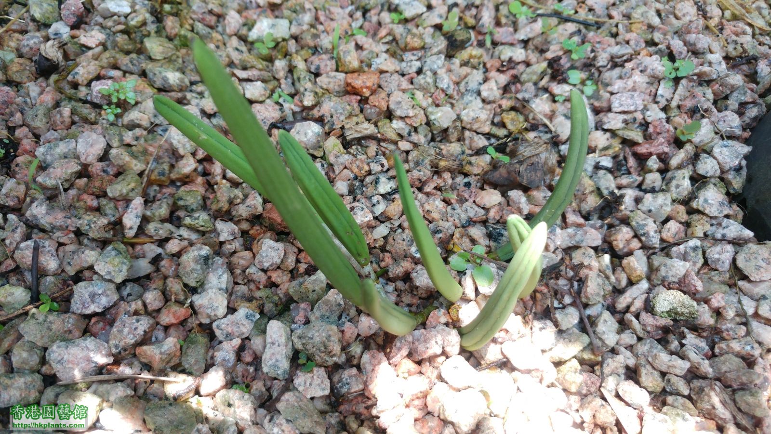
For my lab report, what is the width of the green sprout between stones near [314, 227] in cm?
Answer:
13.7
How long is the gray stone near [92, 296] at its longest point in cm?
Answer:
1.9
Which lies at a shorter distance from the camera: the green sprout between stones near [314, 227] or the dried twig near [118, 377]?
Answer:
green sprout between stones
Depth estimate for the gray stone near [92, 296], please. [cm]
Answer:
20.6
